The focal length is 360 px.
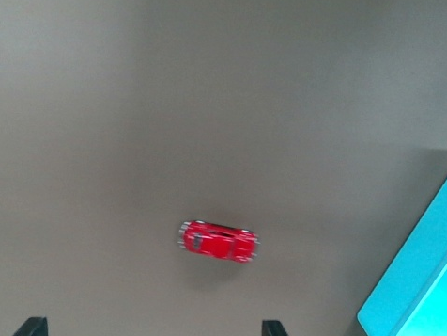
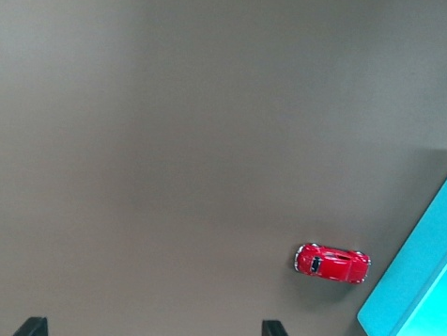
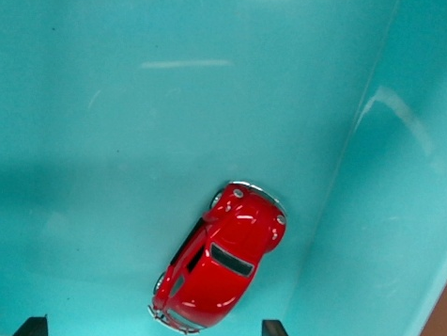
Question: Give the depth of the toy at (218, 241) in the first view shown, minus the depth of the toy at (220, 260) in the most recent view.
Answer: 23.0 cm

